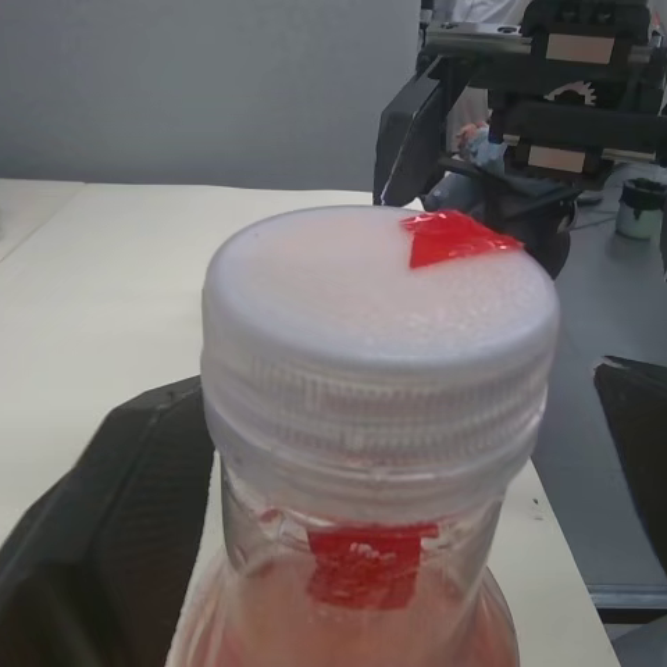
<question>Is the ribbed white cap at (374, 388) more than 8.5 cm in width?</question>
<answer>nope</answer>
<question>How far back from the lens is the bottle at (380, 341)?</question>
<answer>5.7 cm</answer>
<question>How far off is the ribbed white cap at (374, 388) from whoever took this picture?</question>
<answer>5.6 cm</answer>
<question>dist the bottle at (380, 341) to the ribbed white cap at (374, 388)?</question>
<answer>0.5 cm</answer>
